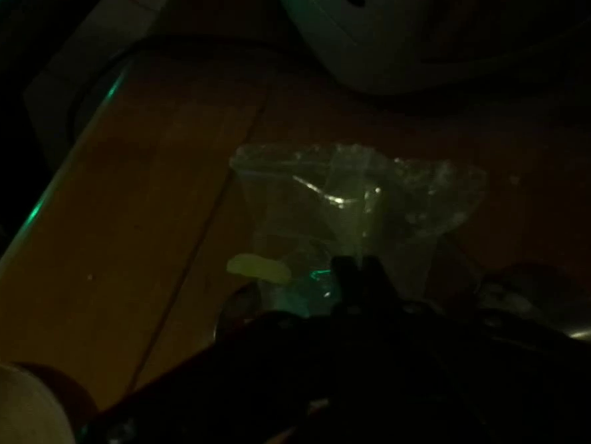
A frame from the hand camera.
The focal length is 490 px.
Kindly provide the distance between the toaster at (x=373, y=49) and the silver bowl at (x=552, y=297).
around 18.8 cm
Does the camera see the packet at (x=340, y=202) from a shorter distance than the silver bowl at (x=552, y=297)? True or false?
true
How much farther away does pixel (x=119, y=10) sit than pixel (x=52, y=204)?
around 96.6 cm
